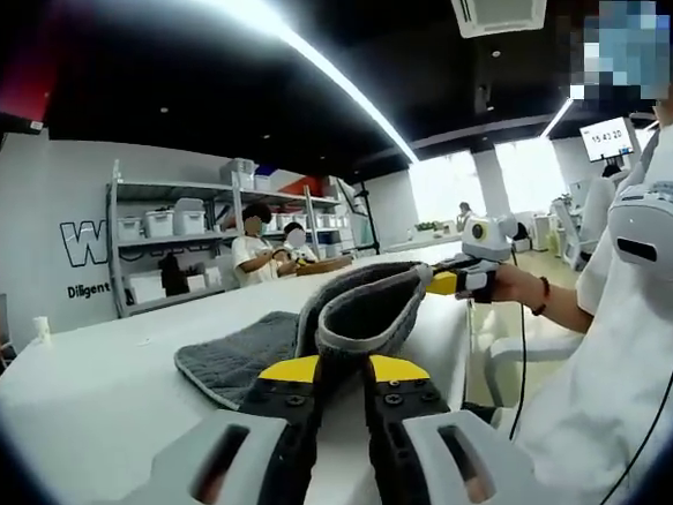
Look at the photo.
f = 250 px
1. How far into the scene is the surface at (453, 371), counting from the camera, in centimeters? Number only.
18.5
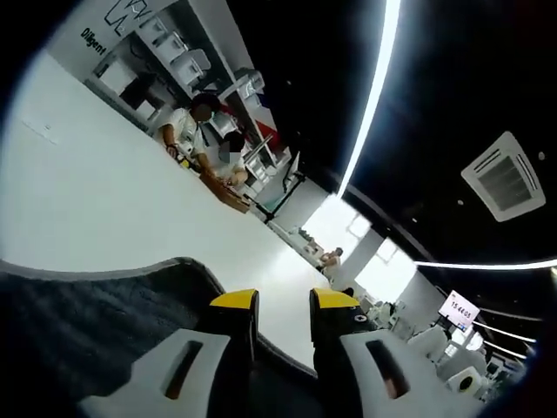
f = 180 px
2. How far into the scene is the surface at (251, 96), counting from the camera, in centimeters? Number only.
239.2
